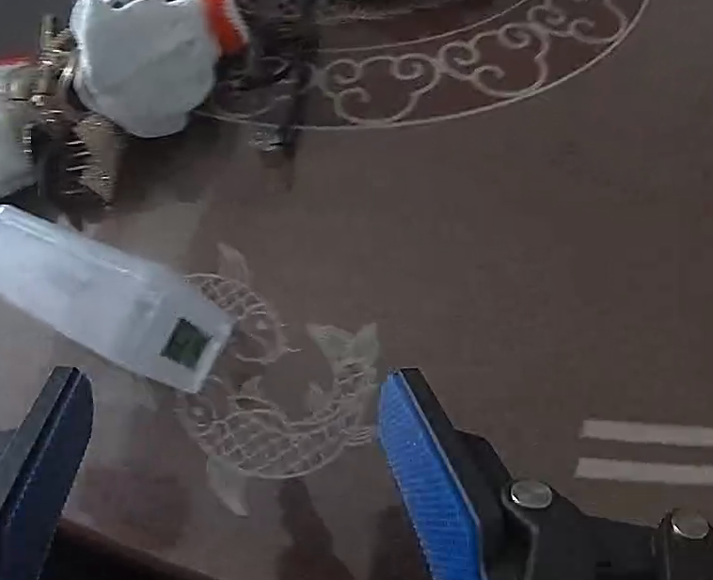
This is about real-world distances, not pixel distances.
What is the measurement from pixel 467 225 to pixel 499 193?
0.76 inches

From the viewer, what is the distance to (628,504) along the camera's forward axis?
0.173 m

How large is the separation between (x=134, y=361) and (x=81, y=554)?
0.318 feet

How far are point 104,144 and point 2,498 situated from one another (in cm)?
21.0

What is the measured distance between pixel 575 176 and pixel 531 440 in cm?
10.6

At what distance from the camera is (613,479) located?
17.7cm

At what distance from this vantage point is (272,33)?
284 mm

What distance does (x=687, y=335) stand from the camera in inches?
7.53

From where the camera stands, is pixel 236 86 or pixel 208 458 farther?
pixel 236 86

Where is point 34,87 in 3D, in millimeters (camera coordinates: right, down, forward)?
(-152, -97, 234)

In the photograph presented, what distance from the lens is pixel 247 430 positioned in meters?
0.202

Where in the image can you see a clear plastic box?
[109, 296]

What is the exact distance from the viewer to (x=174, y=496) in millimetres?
195

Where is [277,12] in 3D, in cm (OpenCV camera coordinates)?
(-3.9, -15.1, 29.0)

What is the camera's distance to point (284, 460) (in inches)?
7.72

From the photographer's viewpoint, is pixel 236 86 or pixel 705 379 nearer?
pixel 705 379

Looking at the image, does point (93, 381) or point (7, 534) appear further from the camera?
point (93, 381)

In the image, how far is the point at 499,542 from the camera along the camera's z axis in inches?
3.07
